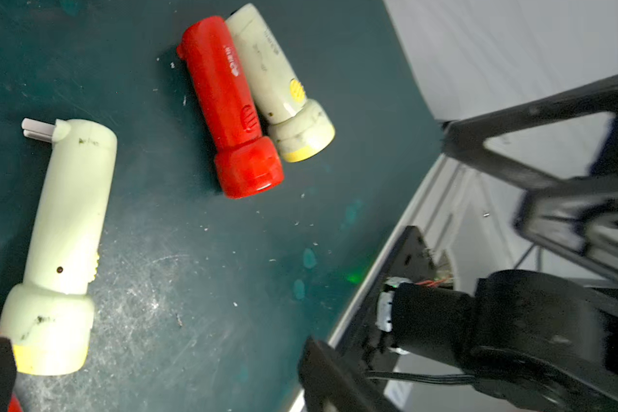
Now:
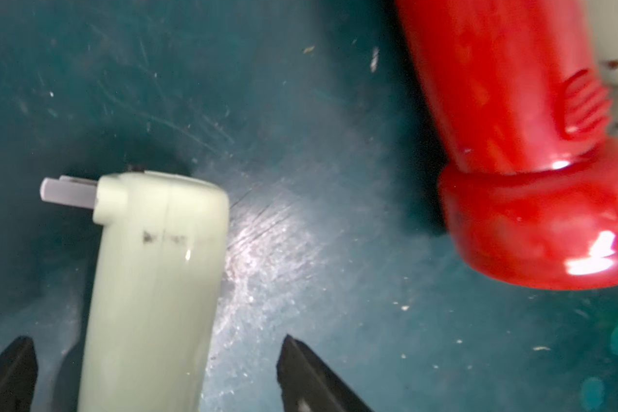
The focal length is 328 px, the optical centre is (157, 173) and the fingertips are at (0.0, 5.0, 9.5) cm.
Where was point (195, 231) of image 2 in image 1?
[103, 142]
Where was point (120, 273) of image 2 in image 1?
[65, 158]
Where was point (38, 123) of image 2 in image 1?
[15, 98]
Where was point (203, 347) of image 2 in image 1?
[105, 201]
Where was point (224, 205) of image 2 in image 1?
[115, 139]
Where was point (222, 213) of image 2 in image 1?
[115, 141]
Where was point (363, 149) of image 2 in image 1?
[182, 141]
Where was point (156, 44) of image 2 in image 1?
[82, 72]
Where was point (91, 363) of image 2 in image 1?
[45, 206]
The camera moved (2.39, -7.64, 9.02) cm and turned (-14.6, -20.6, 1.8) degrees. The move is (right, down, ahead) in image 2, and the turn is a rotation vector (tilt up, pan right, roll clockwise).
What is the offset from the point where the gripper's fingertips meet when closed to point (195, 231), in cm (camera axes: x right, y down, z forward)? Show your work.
In image 1: (103, 142)
Lens distortion: small
Without the rotation = (103, 142) rotated by (14.6, 20.6, -1.8) degrees = (221, 52)
Shift in y = 52 - 231 = -179 px
Pixels from centre = 52 - 173 = -121 px
Depth = (focal length · move down - pixels from centre · move ahead) / shift = (328 · (-7.64) - (-121) · 9.02) / (-179) = (-2505.92 - (-1091.42)) / (-179) = -1414.5 / (-179) = 7.9 cm
Right of the camera = (x - centre x) · depth / focal length = (195 - 157) · 7.9 / 328 = 0.9 cm
Down from the camera = (y - centre y) · depth / focal length = (231 - 173) · 7.9 / 328 = 1.4 cm
From the fingertips = (right, down, depth) - fingertips = (0.9, 1.4, 7.9) - (0.0, 5.0, 9.5) = (0.9, -3.6, -1.6) cm
If I closed now, would that point be between the fingertips? no
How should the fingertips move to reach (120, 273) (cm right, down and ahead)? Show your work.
In image 1: (65, 158)
Lens distortion: small
Without the rotation = (65, 158) rotated by (14.6, 20.6, -1.8) degrees = (183, 74)
Shift in y = 74 - 273 = -199 px
Pixels from centre = 74 - 173 = -99 px
Depth = (focal length · move down - pixels from centre · move ahead) / shift = (328 · (-7.64) - (-99) · 9.02) / (-199) = (-2505.92 - (-892.98)) / (-199) = -1612.94 / (-199) = 8.1 cm
Right of the camera ≈ -0.9 cm
Down from the camera ≈ 2.3 cm
From the fingertips = (right, down, depth) - fingertips = (-0.9, 2.3, 8.1) - (0.0, 5.0, 9.5) = (-0.9, -2.7, -1.4) cm
If I closed now, would that point be between the fingertips? no
